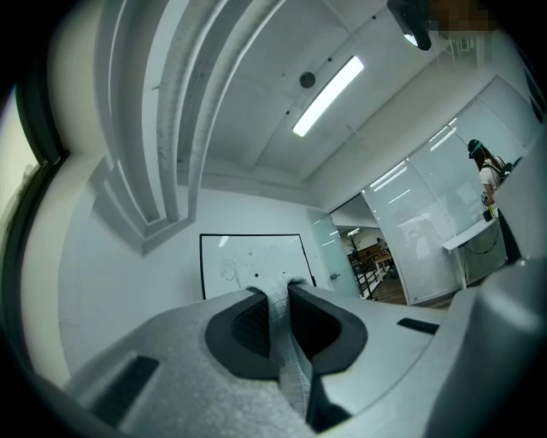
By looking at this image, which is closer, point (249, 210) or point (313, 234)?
point (249, 210)

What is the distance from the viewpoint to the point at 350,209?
3.34m

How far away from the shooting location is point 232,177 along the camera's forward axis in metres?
2.04

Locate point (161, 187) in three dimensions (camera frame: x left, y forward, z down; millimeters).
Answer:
(917, 813, -247)

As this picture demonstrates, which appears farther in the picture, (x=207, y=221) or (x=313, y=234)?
(x=313, y=234)

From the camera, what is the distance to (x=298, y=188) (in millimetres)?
2961

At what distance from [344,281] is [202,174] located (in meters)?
3.00

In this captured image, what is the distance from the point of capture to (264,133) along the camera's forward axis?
5.827 feet

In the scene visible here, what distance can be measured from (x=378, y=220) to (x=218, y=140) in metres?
3.10

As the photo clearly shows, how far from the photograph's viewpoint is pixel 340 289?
1.93 m

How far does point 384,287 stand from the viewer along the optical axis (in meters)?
2.74

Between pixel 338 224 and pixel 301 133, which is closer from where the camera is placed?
pixel 301 133

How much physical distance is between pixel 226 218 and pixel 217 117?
57.43 inches

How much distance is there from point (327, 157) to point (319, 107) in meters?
1.75

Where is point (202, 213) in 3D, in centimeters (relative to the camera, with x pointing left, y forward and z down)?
(88.2, 143.1, -6.4)

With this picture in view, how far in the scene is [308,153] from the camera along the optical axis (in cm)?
256.7

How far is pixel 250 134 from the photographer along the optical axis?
186.5 centimetres

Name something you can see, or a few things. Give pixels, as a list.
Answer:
- cloth (284, 343)
